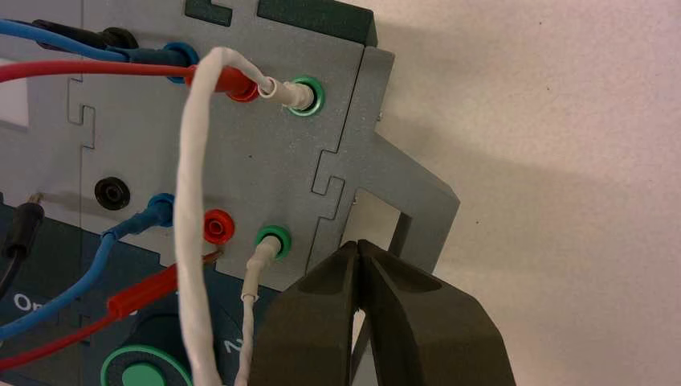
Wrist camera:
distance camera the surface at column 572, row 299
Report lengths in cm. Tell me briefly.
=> The surface at column 572, row 299 lies at roughly 21.2 cm from the camera.
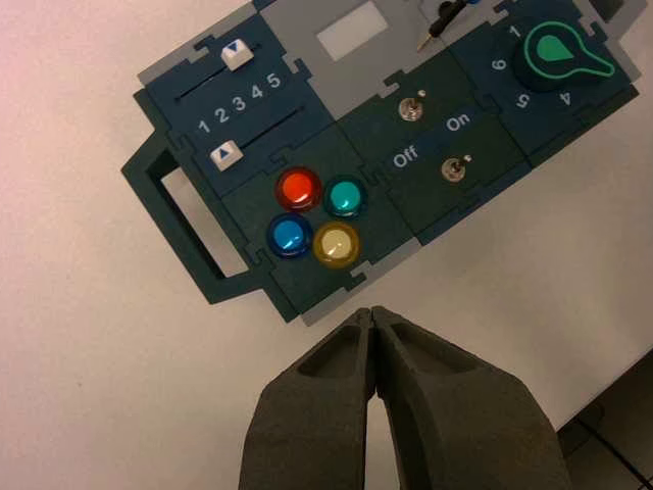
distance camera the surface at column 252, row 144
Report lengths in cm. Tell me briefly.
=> The surface at column 252, row 144 lies at roughly 31.7 cm from the camera.
